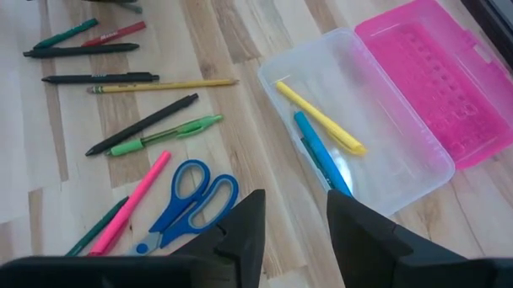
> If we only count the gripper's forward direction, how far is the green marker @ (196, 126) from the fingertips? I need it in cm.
Close to 21.9 cm.
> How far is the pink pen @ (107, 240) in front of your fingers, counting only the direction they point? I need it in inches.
Around 5.3 in forward.
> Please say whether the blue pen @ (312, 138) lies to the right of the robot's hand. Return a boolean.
True
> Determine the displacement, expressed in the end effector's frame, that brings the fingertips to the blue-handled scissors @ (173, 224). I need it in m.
Shift 0.115 m left, 0.117 m down and 0.150 m forward.
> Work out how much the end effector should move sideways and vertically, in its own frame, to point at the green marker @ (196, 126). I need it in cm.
The in-plane displacement from the gripper axis to the green marker @ (196, 126) amounts to 9.9 cm left and 2.9 cm down.
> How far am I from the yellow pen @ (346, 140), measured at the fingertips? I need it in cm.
I estimate 22.3 cm.
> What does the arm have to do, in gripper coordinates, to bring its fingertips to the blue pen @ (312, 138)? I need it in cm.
In the gripper frame, the offset from the fingertips to the blue pen @ (312, 138) is 3.7 cm right, 3.9 cm down and 20.6 cm forward.
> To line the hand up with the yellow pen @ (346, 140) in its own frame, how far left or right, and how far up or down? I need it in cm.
Aligning the claw with the yellow pen @ (346, 140) in the gripper's own frame takes 7.6 cm right and 4.1 cm down.
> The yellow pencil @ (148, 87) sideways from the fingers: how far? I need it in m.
0.164 m left or so.
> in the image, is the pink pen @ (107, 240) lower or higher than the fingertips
In the image, the pink pen @ (107, 240) appears lower than the fingertips.
